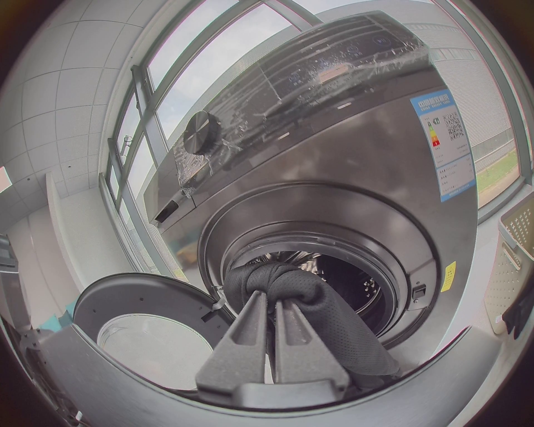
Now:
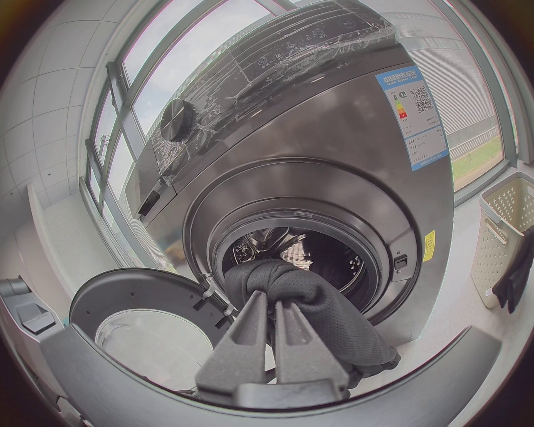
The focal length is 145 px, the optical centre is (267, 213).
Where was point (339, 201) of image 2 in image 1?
[363, 228]
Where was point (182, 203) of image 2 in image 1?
[200, 216]
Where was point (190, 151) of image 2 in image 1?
[212, 167]
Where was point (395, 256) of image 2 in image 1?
[414, 286]
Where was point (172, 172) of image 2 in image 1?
[193, 185]
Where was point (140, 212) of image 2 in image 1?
[157, 218]
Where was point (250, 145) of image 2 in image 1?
[275, 166]
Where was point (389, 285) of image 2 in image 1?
[404, 313]
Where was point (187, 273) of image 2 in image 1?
[198, 283]
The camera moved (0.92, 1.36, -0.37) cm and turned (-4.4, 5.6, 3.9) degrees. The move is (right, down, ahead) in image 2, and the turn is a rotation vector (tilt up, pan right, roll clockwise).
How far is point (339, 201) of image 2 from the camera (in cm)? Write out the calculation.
Match in image 1: (363, 228)
Lens distortion: too large to triangulate
Depth by eye: about 16.2 cm
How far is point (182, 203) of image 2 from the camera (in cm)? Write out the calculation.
Match in image 1: (200, 216)
Lens distortion: too large to triangulate
Depth by eye: about 22.1 cm
